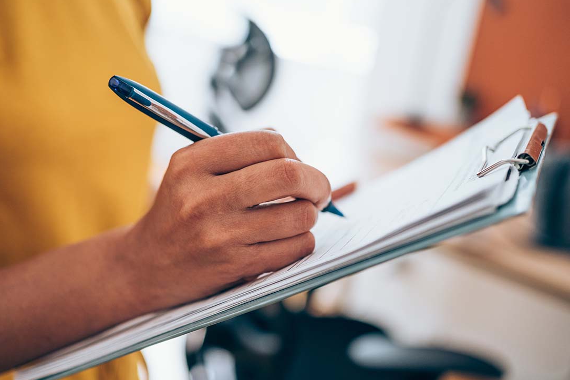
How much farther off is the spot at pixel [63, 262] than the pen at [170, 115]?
I'd say 5.4 centimeters.
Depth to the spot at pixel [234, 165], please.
The spot at pixel [234, 165] sits about 29.7 centimeters away.
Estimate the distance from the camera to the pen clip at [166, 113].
Approximately 30.4 centimeters.
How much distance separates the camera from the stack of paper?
Its depth is about 32.0 centimeters.
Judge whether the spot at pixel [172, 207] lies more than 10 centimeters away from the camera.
yes
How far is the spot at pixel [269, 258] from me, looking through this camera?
Approximately 30.6 centimeters.
